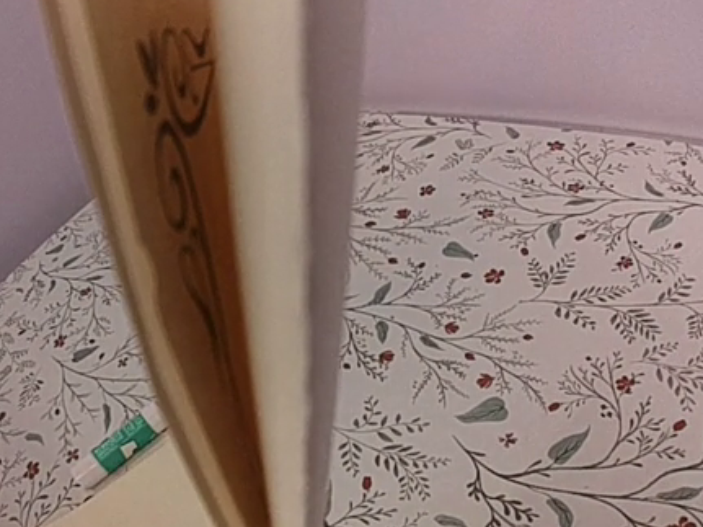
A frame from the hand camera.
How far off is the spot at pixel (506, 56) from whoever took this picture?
57.3 cm.
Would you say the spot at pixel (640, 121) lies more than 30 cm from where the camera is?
Yes.
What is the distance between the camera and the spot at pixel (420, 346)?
40.8 cm.
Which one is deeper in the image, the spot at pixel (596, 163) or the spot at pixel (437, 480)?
The spot at pixel (596, 163).
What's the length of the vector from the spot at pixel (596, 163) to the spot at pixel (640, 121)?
9.3 cm.
